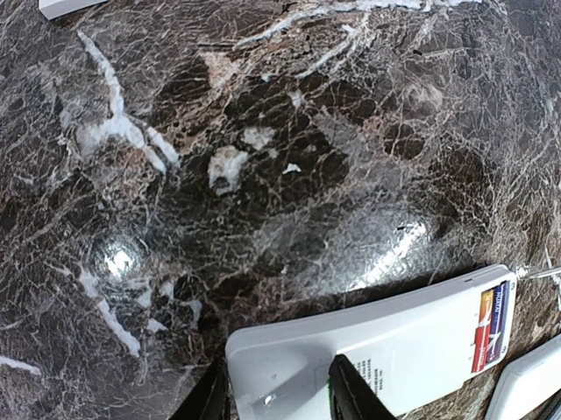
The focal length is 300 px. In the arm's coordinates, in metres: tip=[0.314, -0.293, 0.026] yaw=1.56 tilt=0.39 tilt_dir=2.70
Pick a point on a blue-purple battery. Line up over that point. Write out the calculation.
Blue-purple battery: at (501, 290)
Where the gripper would land: (280, 370)
Error right in the picture ≈ 0.105 m
Error up in the picture ≈ 0.013 m
Picture right, in the arm's axes = (cos(yaw), sin(yaw)) = (cos(1.56), sin(1.56)) = (0.011, 1.000)
Picture up, in the arm's axes = (-sin(yaw), cos(yaw)) = (-1.000, 0.011)
Move = error right × picture right + error up × picture up = 0.105 × (0.011, 1.000) + 0.013 × (-1.000, 0.011) = (-0.012, 0.105) m
Goal = tip + move = (0.314, -0.293) + (-0.012, 0.105) = (0.302, -0.188) m
Length of the move = √((-0.012)² + 0.105²) = 0.106 m
Lined up to begin with (within 0.02 m)? 0.106 ≥ 0.02, so no
